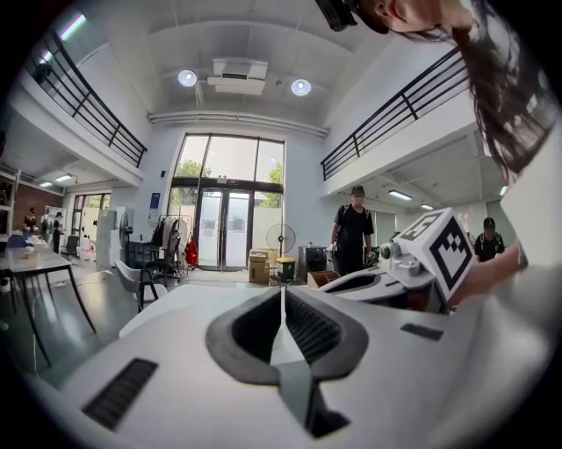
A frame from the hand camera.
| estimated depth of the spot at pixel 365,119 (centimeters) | 235 |
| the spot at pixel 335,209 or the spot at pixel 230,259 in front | spot at pixel 230,259 |
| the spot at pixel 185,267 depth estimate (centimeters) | 285 |
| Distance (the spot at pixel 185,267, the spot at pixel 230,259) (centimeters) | 124 |
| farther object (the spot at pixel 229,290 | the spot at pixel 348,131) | spot at pixel 348,131 |
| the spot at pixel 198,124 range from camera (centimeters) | 338 |
